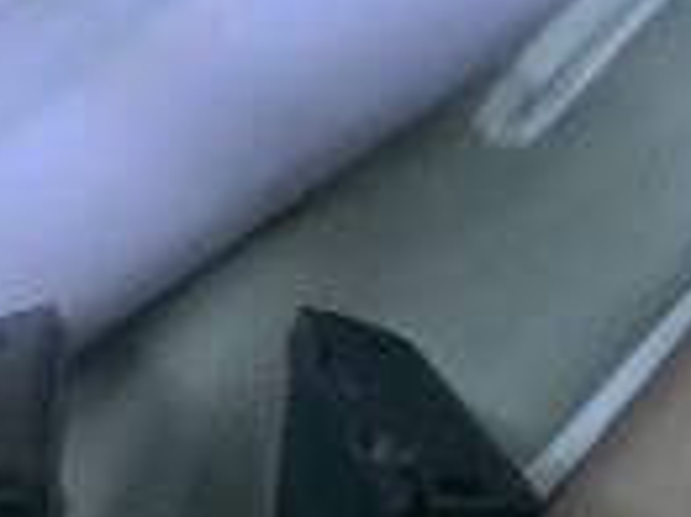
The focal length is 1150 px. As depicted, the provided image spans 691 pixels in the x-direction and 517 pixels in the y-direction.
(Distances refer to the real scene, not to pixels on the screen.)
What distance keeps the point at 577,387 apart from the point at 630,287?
1.2cm

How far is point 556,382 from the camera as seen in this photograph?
4.46 inches

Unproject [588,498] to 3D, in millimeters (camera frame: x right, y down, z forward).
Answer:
(26, 27, 137)

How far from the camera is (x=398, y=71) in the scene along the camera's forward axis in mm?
99

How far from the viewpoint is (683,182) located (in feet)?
0.41

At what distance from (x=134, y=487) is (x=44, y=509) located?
2.7cm

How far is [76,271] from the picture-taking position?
0.10 meters

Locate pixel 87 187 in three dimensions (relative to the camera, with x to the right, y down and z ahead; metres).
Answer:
(-0.021, -0.006, 0.094)

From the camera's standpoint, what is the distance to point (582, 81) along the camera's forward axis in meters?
0.13

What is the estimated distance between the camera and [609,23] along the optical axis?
13.0 centimetres

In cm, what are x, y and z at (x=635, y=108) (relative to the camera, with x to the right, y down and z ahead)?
(2.8, -1.5, 12.8)

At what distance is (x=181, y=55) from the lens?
9.5 cm

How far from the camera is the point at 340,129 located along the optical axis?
0.10m

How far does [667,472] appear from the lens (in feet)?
0.46
